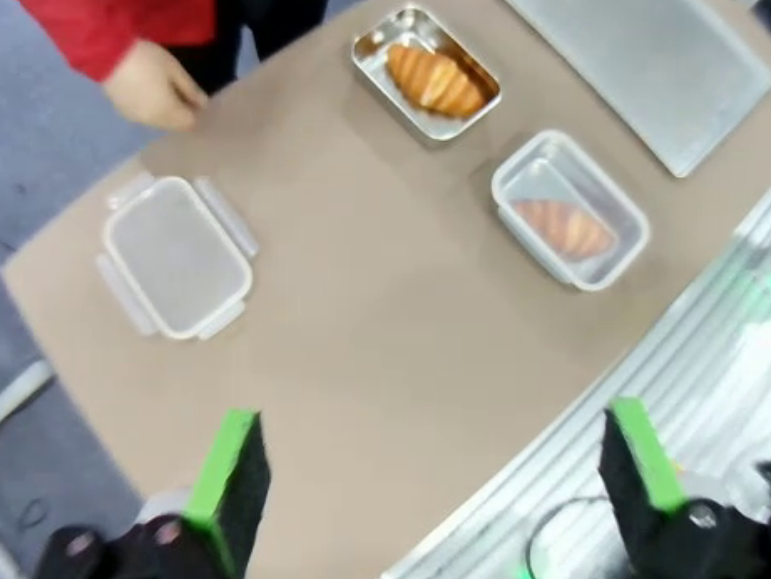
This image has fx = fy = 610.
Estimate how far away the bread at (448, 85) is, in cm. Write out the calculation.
Actual size ≈ 12.7 cm
Opposite edges: (389, 70), (483, 94)
Size in pixels = √((483 - 389)² + (94 - 70)²) = 97 px
Depth = focal length · actual size / size in pixels = 610 · 12.7 / 97 = 79.9 cm
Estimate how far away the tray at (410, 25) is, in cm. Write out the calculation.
Actual size ≈ 18.4 cm
Opposite edges: (381, 20), (470, 124)
Size in pixels = √((470 - 381)² + (124 - 20)²) = 137 px
Depth = focal length · actual size / size in pixels = 610 · 18.4 / 137 = 81.9 cm
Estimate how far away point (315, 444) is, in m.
0.660
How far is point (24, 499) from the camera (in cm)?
132.3
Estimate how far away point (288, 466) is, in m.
0.649
